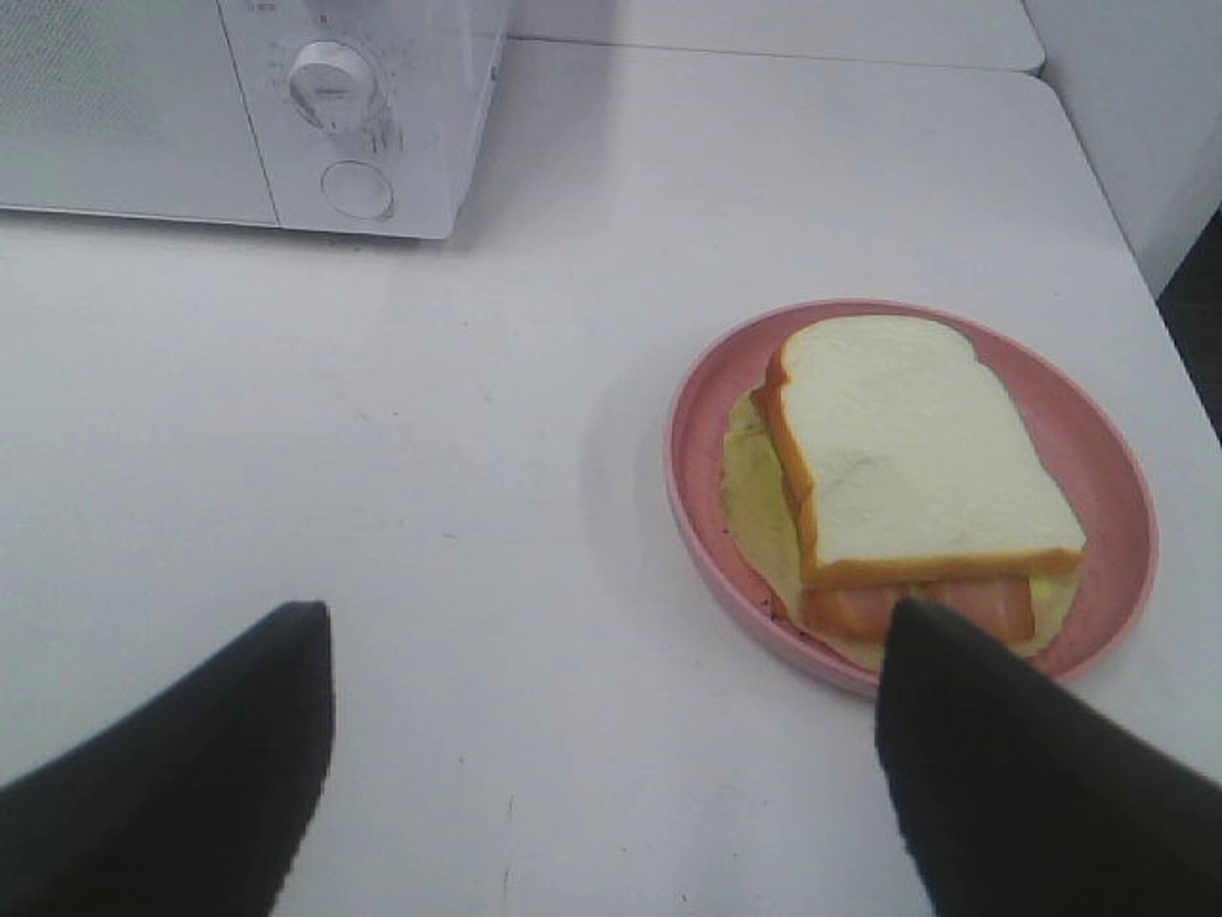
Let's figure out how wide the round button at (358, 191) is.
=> Approx. 1.4 inches
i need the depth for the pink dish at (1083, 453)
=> Approx. 17.1 inches
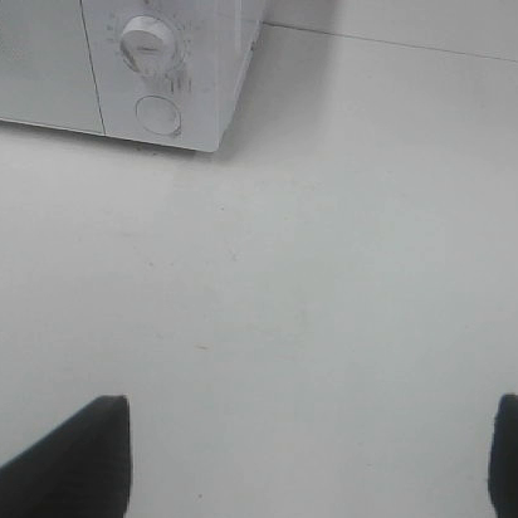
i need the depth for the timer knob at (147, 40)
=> Approx. 16.8 inches
